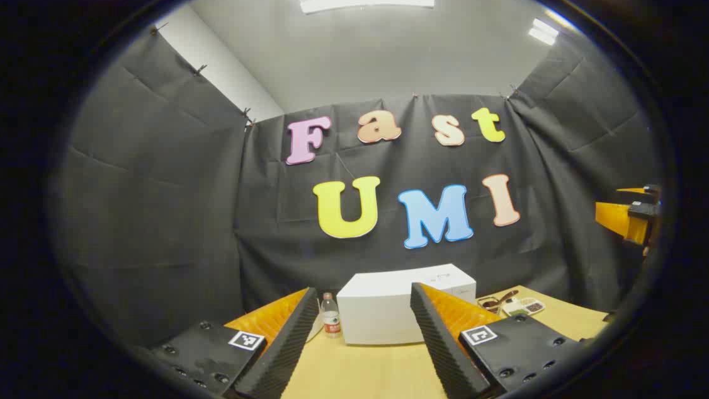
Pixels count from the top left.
Of the point at (425, 79) and the point at (306, 202), the lower depth value goes to the point at (306, 202).
The distance between the lens and the point at (230, 77) is 152.8 cm.
The nearer to the camera, of the point at (325, 302) and the point at (497, 271), is the point at (325, 302).
Seen from the camera, the point at (403, 181) lies at a depth of 103.0 cm.
The depth of the point at (510, 192) is 92.5 cm.
